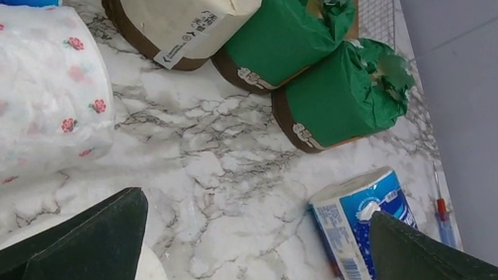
**How far does the hand have to reach forward to get level with the rose-printed roll near (x=34, y=110)? Tell me briefly.**
87 mm ahead.

**Identify whether the blue-and-white pack near (x=343, y=207) is left or right of the gripper in the image. Tell me briefly.**
From what I can see, right.

**Do you need to move left to be aligned with the rose-printed roll near (x=34, y=110)? (yes/no)**
yes

